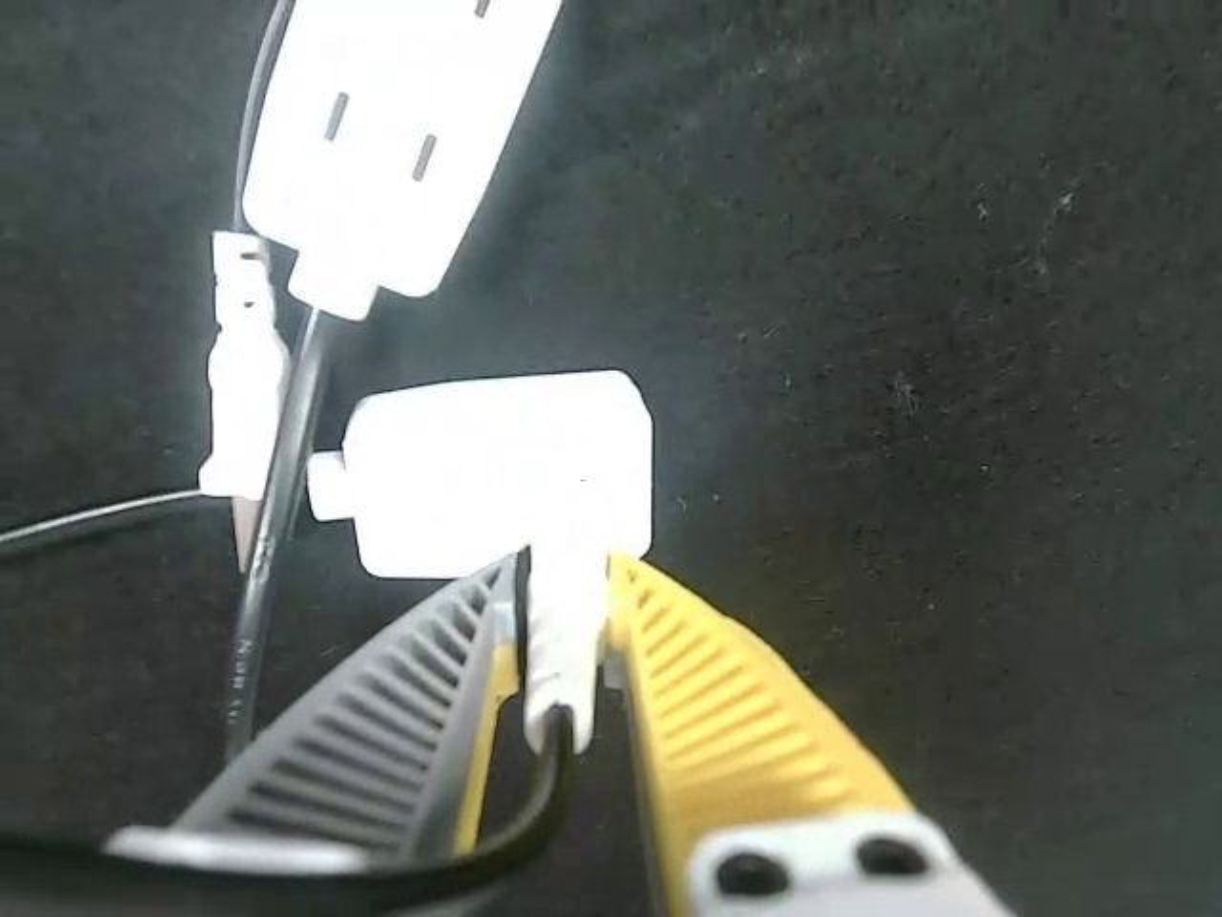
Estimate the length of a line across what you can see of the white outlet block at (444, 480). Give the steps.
Actual span ≈ 5.6 cm
Opposite edges: (310, 496), (652, 457)
Span in pixels = √((652 - 310)² + (496 - 457)²) = 344 px
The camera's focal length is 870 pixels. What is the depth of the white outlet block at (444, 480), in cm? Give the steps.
Depth = focal length × actual span / span in pixels = 870 × 5.6 / 344 = 14.2 cm
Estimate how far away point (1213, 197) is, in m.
0.158
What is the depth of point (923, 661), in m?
0.192
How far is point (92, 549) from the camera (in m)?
0.155
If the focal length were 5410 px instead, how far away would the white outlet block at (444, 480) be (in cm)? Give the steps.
Depth = focal length × actual span / span in pixels = 5410 × 5.6 / 344 = 88.1 cm
